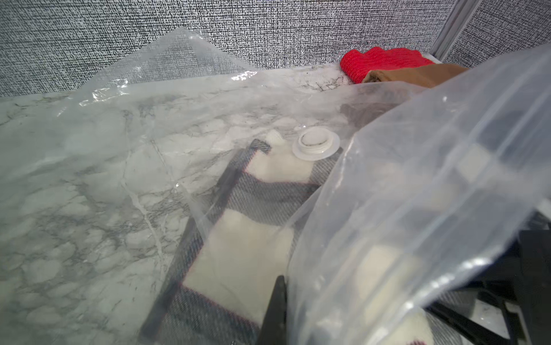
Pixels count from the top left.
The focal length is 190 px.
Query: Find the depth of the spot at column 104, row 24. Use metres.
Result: 0.338 metres
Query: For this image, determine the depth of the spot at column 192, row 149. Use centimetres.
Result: 29.6 centimetres
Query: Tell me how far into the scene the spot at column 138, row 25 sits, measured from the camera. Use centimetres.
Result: 35.2 centimetres
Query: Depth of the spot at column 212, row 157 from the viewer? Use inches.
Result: 11.3 inches
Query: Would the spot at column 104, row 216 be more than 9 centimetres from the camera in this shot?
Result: yes
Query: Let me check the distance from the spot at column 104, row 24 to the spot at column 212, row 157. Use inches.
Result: 12.1 inches
